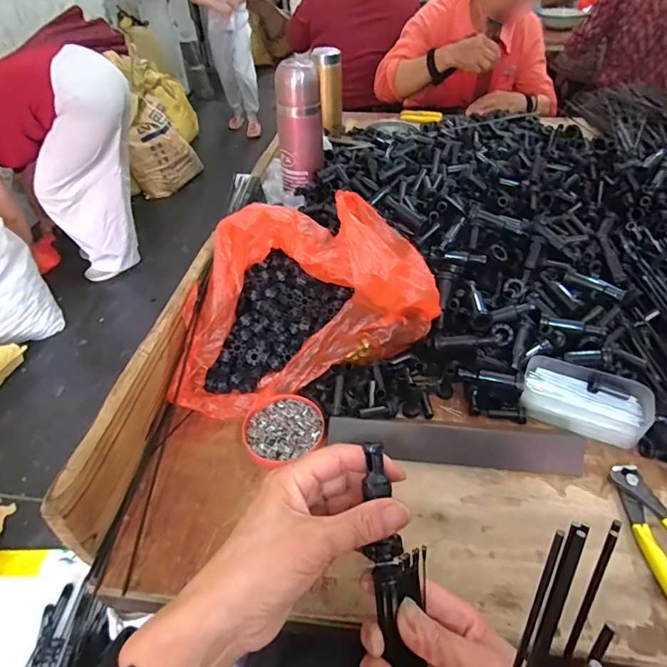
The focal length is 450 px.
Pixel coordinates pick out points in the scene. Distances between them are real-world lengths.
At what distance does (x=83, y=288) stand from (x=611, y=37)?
2.353 meters

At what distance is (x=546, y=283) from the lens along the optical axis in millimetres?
546

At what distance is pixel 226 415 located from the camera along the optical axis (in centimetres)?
47.8

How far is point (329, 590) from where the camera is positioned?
0.358 meters

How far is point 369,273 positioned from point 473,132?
1.400 feet

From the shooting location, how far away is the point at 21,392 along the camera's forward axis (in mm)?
1630

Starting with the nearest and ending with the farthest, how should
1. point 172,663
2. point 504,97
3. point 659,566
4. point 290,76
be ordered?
point 172,663, point 659,566, point 290,76, point 504,97

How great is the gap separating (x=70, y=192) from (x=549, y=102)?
1692 mm

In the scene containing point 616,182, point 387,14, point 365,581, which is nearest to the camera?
point 365,581

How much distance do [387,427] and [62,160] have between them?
5.675 ft

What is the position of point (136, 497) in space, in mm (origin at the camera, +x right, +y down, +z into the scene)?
(-182, 151, 417)

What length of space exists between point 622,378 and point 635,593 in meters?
0.207

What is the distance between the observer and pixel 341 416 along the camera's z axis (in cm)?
45.4

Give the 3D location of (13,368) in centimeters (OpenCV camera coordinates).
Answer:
(-115.3, 12.7, 163.0)

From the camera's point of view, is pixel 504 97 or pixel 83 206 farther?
pixel 83 206

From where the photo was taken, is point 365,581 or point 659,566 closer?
point 365,581

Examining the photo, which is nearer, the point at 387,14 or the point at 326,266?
the point at 326,266

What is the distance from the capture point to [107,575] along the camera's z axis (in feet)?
1.213

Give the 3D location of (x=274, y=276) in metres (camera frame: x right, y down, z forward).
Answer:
(-0.072, -0.070, 0.550)

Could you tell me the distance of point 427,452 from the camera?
0.445 metres

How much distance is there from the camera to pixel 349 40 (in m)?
1.682

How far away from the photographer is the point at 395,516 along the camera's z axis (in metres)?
0.257

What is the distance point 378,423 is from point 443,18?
1272 millimetres
